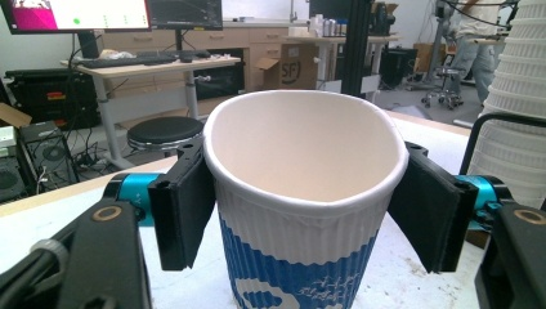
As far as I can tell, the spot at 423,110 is 303 centimeters from the camera.
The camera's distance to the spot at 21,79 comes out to 216 centimeters.
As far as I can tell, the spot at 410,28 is 383 centimeters from the camera.
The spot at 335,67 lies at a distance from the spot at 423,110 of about 125 centimeters.
